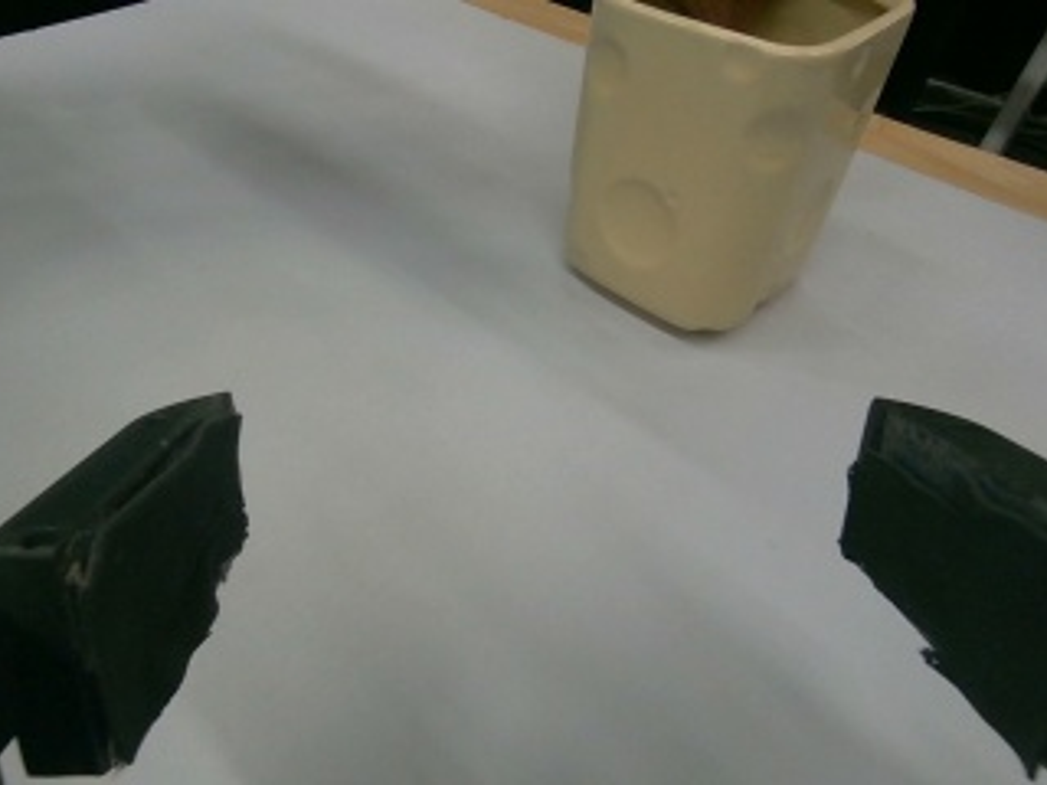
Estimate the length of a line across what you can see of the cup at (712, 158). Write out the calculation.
True size ≈ 9.6 cm
Opposite edges: (573, 146), (847, 171)
Size in pixels = sqrt((847 - 573)^2 + (171 - 146)^2) = 275 px
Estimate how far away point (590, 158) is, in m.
0.253
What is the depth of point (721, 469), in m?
0.230
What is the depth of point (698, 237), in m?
0.237
